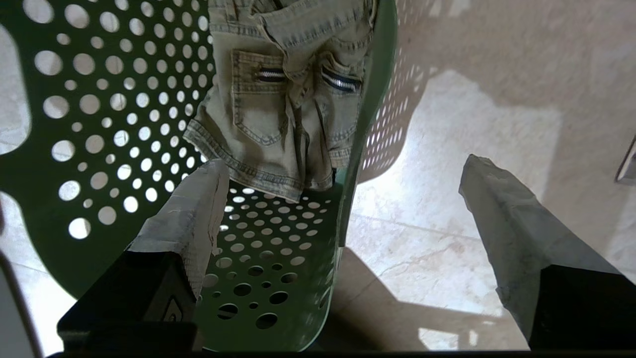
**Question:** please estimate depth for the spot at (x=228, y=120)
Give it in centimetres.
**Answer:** It's 45.7 centimetres away.

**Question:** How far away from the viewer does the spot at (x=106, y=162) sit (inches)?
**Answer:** It's about 13.1 inches away.

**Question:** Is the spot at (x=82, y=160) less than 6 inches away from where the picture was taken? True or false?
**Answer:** False.

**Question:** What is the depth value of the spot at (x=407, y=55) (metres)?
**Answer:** It's 0.475 metres away.

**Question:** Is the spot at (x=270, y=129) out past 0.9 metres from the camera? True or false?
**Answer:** False.

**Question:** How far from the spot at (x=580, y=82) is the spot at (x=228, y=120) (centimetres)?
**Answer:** It comes to 49.9 centimetres.

